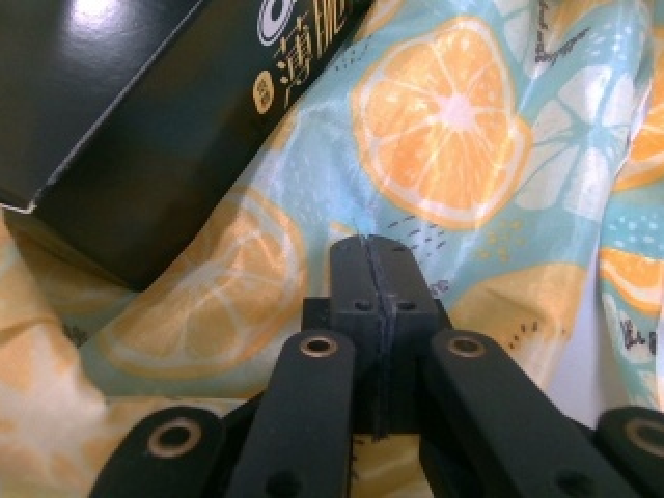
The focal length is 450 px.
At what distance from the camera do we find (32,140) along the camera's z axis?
7.6cm

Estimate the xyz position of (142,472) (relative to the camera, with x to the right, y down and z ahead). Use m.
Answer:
(-0.022, 0.026, 0.051)

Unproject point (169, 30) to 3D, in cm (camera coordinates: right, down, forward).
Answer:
(-3.2, -4.2, 8.5)

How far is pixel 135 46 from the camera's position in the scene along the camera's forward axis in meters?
0.084

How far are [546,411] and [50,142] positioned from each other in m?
0.088

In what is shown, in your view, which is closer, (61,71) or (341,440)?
(341,440)

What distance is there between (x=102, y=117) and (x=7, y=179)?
0.019 meters

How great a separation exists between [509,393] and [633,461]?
15 millimetres

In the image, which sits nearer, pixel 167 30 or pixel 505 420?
pixel 505 420

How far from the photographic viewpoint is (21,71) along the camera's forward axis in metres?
0.080

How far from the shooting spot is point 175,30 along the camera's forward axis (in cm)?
8.5

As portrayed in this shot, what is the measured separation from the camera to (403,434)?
8.2 centimetres

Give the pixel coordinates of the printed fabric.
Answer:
(459, 115)

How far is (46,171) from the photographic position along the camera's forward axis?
75mm

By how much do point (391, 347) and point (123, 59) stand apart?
0.073m

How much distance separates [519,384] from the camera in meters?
0.064

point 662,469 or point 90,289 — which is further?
point 90,289

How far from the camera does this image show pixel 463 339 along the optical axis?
0.074 meters
